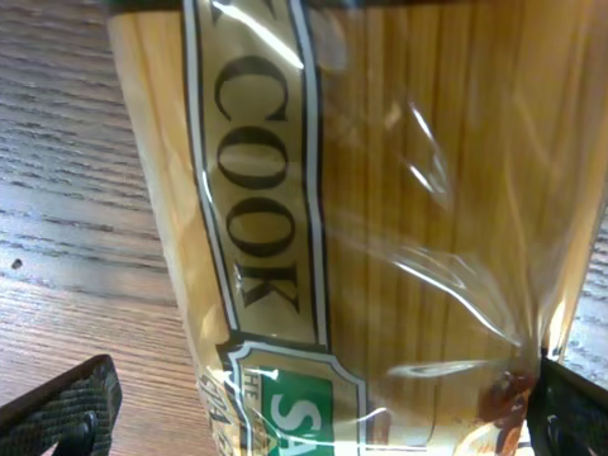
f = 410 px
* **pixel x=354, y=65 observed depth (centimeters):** 7
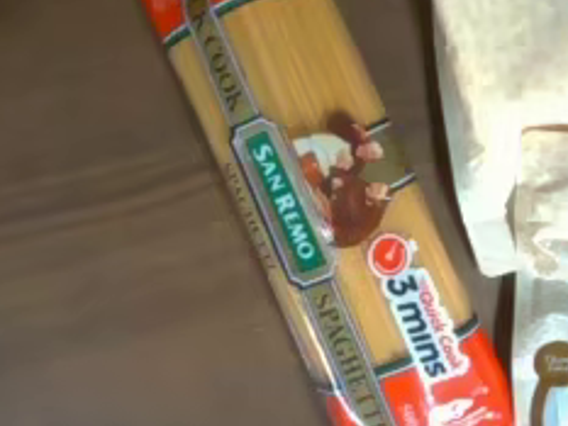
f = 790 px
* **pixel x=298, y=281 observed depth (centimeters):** 37
